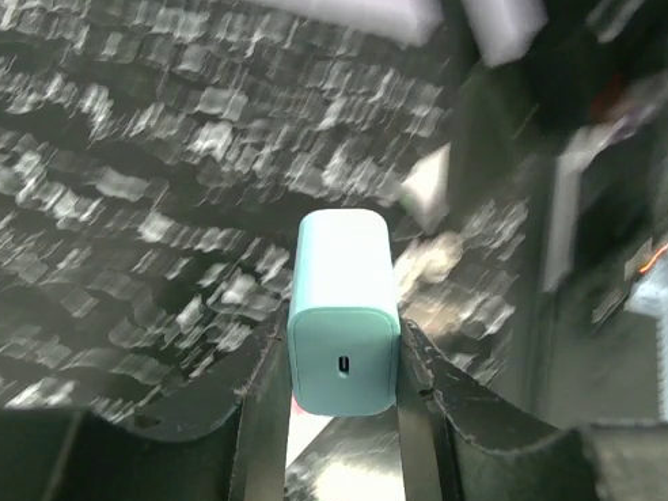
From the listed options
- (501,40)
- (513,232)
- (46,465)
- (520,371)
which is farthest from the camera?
(513,232)

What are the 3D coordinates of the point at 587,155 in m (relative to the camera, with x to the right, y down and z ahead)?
(0.291, -0.109, 0.598)

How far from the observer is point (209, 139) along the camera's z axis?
0.586 m

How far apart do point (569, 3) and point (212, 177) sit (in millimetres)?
412

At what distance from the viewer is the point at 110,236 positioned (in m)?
0.523

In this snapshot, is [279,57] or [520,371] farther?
[279,57]

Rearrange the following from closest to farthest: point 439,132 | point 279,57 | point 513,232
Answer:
point 513,232 → point 439,132 → point 279,57

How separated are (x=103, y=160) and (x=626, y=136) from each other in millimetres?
508

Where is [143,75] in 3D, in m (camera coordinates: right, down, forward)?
(-0.222, -0.204, 0.629)

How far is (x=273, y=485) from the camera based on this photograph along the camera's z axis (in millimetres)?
103

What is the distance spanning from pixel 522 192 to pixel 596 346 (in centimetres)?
18.1

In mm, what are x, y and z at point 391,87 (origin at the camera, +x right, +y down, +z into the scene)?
(70, -195, 636)

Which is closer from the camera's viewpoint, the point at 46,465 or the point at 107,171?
the point at 46,465

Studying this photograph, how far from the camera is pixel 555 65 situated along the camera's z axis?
0.232m

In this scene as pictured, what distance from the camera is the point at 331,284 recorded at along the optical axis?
13.0cm

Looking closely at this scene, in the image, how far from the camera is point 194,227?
0.532 meters

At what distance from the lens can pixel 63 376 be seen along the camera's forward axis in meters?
0.455

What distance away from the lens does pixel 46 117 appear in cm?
59.3

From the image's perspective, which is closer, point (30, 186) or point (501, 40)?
point (501, 40)

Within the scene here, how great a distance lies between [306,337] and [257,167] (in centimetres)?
46.2

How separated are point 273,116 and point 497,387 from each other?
0.376 m

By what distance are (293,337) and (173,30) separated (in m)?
0.643

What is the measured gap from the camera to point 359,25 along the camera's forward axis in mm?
687
